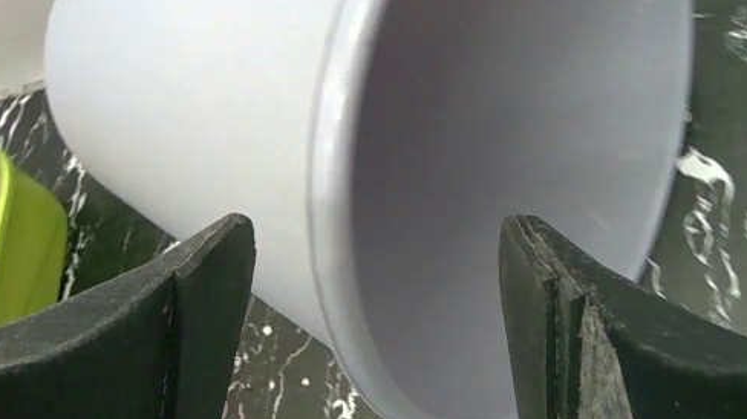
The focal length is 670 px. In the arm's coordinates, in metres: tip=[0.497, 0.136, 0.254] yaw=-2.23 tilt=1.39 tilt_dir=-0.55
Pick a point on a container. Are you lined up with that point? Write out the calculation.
Container: at (368, 45)
Spot straight below the gripper: (618, 373)
Error right in the picture ≈ -0.002 m
Error up in the picture ≈ 0.049 m
Picture right, in the arm's axes = (cos(yaw), sin(yaw)) = (cos(-2.23), sin(-2.23)) = (-0.612, -0.790)
Picture up, in the arm's axes = (-sin(yaw), cos(yaw)) = (0.790, -0.612)
Move = error right × picture right + error up × picture up = -0.002 × (-0.612, -0.790) + 0.049 × (0.790, -0.612) = (0.040, -0.028) m
New position = tip + move = (0.497, 0.136) + (0.040, -0.028) = (0.537, 0.108) m
Length of the move = √(0.040² + (-0.028)²) = 0.049 m
Lined up (within 0.02 m)? 0.049 ≥ 0.02, so no
